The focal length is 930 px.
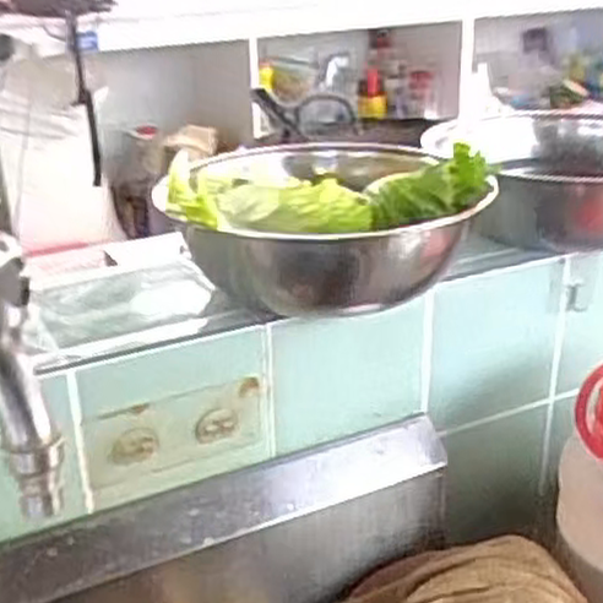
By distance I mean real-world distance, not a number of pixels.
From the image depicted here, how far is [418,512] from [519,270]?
0.226 m

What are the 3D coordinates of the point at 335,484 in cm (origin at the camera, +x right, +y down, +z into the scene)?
(2.8, 15.0, 75.5)

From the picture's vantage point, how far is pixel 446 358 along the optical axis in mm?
794

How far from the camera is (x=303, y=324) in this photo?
0.698 metres

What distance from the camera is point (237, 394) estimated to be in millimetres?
704

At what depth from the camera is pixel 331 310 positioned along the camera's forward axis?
2.229 ft

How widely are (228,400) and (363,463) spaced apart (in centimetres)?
14.0

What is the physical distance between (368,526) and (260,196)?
28.7 centimetres

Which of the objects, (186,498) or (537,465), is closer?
(186,498)

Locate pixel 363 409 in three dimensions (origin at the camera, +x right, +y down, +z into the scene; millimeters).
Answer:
(52, 90, 769)

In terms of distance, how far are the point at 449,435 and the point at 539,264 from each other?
0.172 m

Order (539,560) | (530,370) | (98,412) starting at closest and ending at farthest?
(98,412)
(539,560)
(530,370)

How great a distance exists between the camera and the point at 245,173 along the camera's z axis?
810 millimetres

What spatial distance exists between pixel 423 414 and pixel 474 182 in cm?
21.2

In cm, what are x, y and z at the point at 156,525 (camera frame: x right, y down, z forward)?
(-10.9, 16.7, 69.1)

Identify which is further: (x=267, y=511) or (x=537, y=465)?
(x=537, y=465)

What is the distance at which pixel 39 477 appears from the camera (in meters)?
0.318

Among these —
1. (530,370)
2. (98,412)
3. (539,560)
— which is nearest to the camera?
(98,412)

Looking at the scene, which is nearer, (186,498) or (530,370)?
(186,498)

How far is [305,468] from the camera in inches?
29.57

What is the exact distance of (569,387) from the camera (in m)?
0.878

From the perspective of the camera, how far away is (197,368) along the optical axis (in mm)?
678

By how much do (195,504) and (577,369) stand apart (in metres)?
0.395
